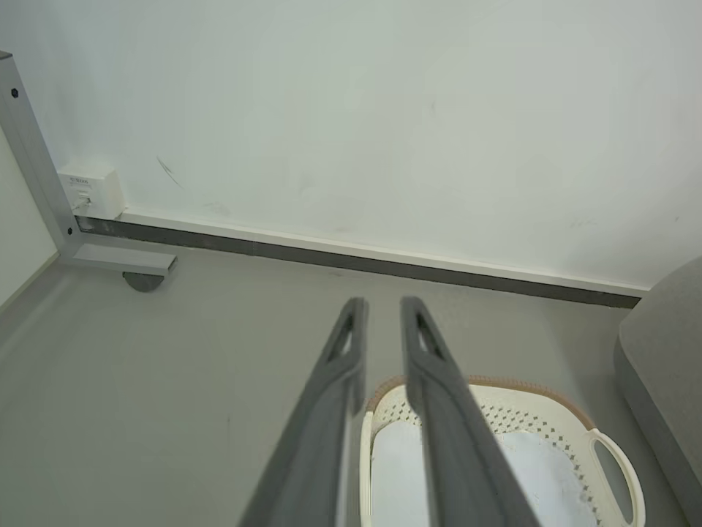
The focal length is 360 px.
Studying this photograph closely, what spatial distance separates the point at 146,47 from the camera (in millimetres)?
590

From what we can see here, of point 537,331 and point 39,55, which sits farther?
point 537,331

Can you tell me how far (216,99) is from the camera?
2.069 ft

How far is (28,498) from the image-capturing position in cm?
42.9

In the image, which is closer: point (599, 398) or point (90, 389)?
point (90, 389)

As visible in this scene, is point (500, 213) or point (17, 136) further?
point (500, 213)

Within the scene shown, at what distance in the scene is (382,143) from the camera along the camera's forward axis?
653mm

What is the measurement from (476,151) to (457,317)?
0.341 meters

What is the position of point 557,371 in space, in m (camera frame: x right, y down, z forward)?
(0.412, 0.214, 0.669)

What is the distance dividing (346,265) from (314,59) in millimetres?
411

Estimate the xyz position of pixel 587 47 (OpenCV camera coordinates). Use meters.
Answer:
(0.369, -0.338, 0.529)

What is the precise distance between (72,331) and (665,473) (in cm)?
99.2

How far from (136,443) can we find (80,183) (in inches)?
19.46

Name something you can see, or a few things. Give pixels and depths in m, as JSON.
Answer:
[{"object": "small white box", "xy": [89, 192], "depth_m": 0.706}, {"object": "basket", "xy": [609, 446], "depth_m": 0.382}, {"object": "grey metal post", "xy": [24, 147], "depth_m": 0.528}, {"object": "grey floor", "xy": [126, 381], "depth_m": 0.561}]

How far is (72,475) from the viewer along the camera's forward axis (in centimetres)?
45.4

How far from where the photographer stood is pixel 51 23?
578 millimetres

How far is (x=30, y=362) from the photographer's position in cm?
56.6

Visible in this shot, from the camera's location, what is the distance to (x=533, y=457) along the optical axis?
46.6 centimetres
